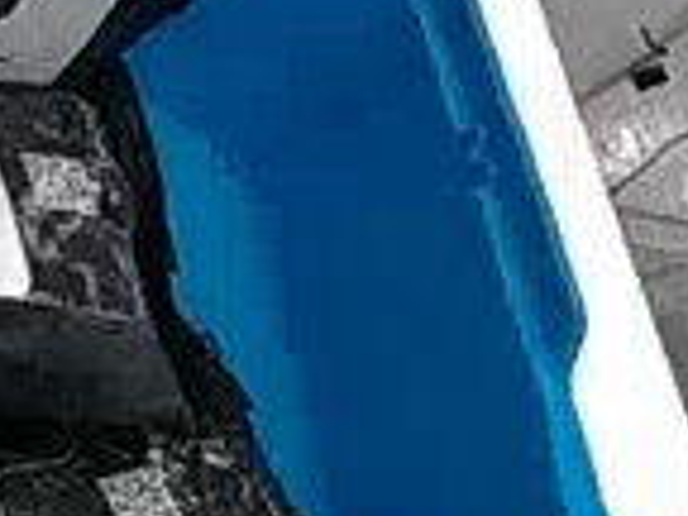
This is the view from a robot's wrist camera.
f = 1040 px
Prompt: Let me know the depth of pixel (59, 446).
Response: Approximately 19 cm.

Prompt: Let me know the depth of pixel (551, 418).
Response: Approximately 23 cm.

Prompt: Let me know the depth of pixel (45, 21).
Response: Approximately 19 cm.

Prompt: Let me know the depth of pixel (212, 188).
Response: Approximately 28 cm.

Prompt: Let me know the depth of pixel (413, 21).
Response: Approximately 27 cm.

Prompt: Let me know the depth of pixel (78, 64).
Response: Approximately 21 cm.

